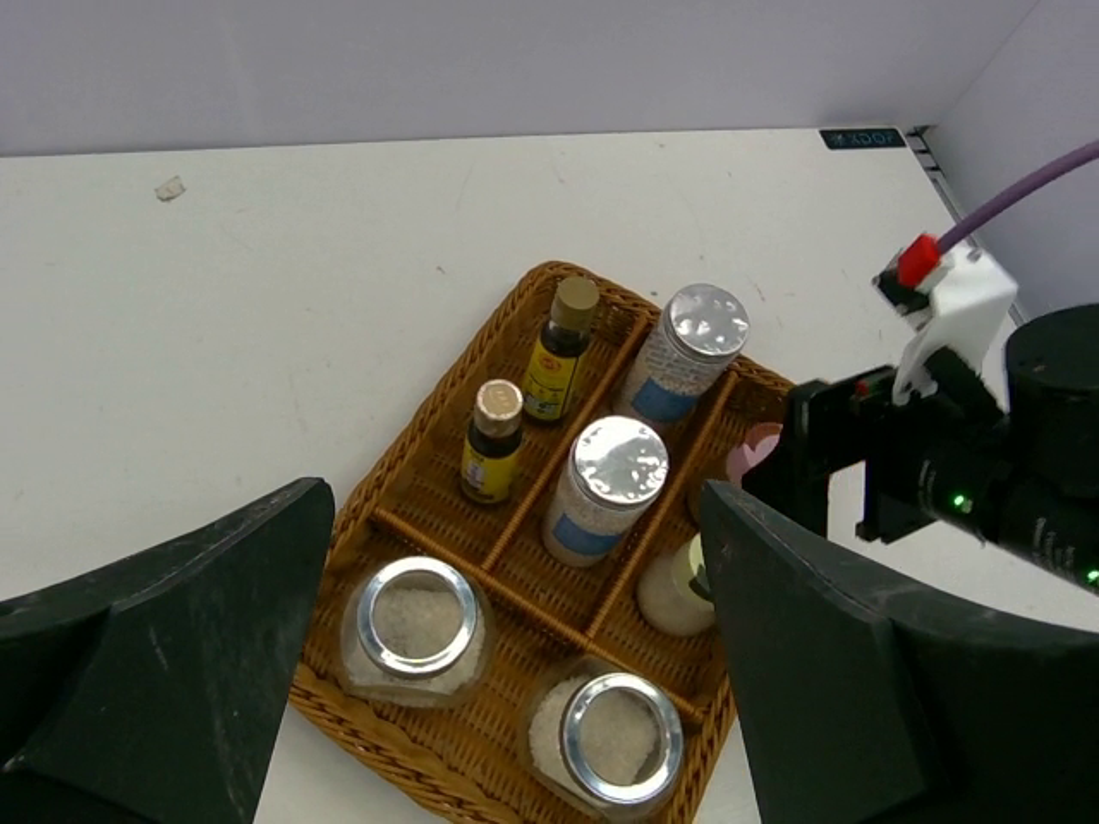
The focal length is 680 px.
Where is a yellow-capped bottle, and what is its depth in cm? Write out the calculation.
Pixel: (562, 342)
Edge pixels: (537, 341), (583, 355)
Apparent size = sqrt((583 - 537)^2 + (355 - 341)^2) = 48 px
True size ≈ 3.4 cm
Distance = focal length * true size / apparent size = 680 * 3.4 / 48 = 48.2 cm
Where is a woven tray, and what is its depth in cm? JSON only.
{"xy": [452, 759], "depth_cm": 45.0}
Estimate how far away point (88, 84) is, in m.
0.582
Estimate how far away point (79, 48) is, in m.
0.554
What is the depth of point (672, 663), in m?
0.498
